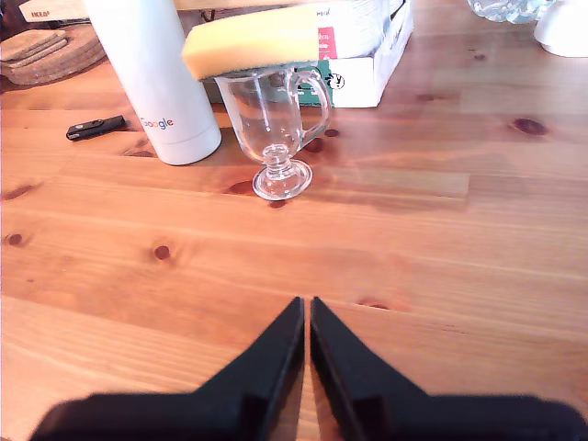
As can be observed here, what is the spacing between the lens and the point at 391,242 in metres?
0.30

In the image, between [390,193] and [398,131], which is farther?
[398,131]

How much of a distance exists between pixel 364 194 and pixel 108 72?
49.6 centimetres

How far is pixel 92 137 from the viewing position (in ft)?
1.64

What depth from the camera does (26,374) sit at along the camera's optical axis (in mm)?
282

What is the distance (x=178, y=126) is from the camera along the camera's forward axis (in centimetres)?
39.7

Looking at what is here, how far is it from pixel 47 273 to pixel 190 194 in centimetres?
13.3

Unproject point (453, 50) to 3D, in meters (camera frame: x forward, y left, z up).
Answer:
(0.459, -0.168, 0.186)

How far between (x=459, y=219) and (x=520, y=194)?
48 mm

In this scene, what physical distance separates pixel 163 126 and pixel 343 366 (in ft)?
1.17

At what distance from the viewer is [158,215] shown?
37.1cm

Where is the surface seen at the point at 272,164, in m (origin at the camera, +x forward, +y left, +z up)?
(0.353, 0.023, 0.047)

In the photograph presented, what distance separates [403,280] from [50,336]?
0.25 m

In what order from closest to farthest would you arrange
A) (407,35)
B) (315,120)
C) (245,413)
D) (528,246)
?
(245,413), (528,246), (315,120), (407,35)

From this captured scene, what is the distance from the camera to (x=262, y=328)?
270 mm

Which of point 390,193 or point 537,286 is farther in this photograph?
point 390,193

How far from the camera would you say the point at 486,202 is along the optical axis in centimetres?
30.3

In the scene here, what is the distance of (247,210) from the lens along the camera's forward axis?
1.153ft

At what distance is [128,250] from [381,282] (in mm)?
209

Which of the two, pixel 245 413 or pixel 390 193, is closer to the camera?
pixel 245 413

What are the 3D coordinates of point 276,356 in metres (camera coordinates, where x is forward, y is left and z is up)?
(0.092, 0.005, -0.030)

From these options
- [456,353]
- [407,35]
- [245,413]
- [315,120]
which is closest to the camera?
[245,413]

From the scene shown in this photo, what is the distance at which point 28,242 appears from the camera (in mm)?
382
